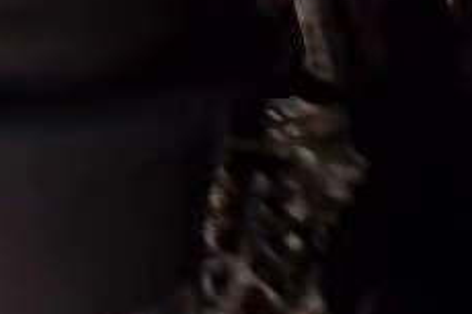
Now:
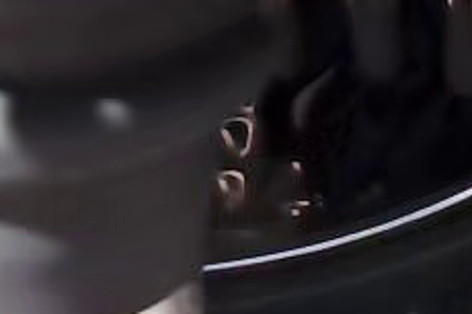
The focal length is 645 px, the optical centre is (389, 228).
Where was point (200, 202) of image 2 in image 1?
on the gripper
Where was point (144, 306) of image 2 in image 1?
on the gripper
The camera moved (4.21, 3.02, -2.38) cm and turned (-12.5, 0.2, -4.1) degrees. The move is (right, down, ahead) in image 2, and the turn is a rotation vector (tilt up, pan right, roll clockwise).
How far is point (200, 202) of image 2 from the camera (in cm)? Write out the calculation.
In image 1: it moves with the camera, so can't triangulate
Depth by eye ≈ 6.5 cm
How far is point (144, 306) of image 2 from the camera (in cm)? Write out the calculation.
In image 1: it moves with the camera, so can't triangulate
Depth by eye ≈ 6.5 cm
